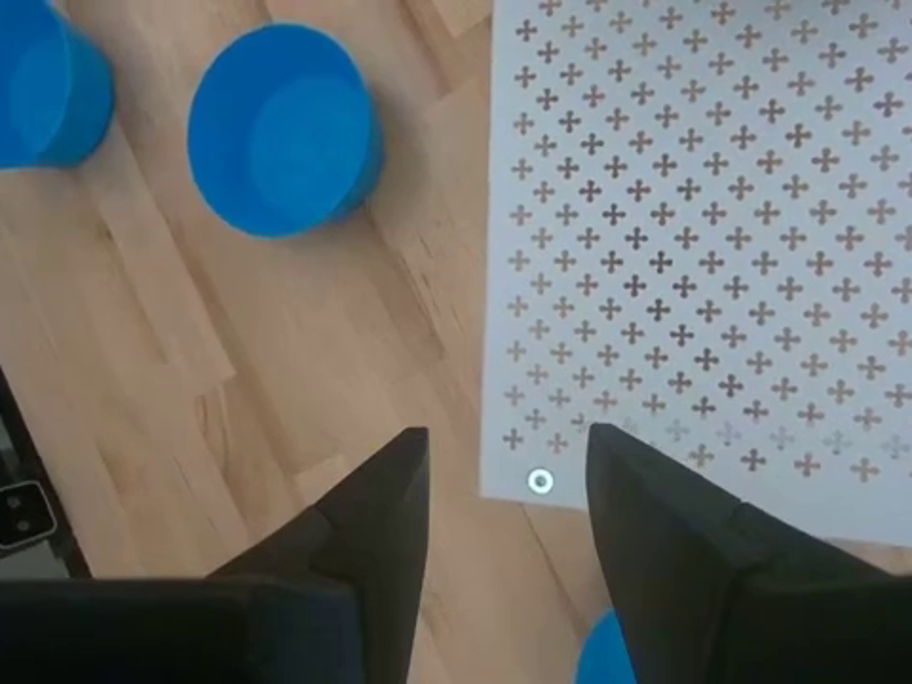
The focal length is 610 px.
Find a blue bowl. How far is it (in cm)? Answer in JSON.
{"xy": [284, 124], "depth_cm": 38.9}
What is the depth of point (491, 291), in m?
0.221
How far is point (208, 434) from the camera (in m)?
0.425
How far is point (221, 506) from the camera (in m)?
0.425
